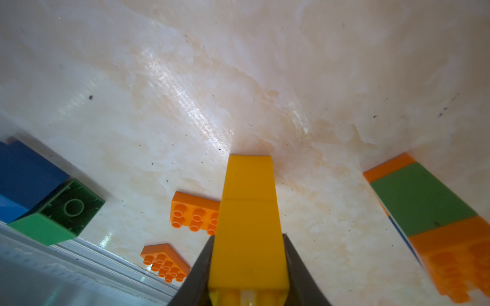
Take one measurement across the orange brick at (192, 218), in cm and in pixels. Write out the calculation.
Real size ≈ 3.2 cm
Edges: (190, 230), (197, 197)
Apparent size = √((197 - 190)² + (230 - 197)²) = 34 px
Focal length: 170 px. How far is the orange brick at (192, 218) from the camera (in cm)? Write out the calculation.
Depth = focal length · real size / apparent size = 170 · 3.2 / 34 = 16.0 cm
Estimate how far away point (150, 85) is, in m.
0.103
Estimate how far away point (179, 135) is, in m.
0.121
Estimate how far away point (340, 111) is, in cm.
11.0
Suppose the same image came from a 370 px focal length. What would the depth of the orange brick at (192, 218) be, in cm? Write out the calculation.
Depth = focal length · real size / apparent size = 370 · 3.2 / 34 = 34.8 cm
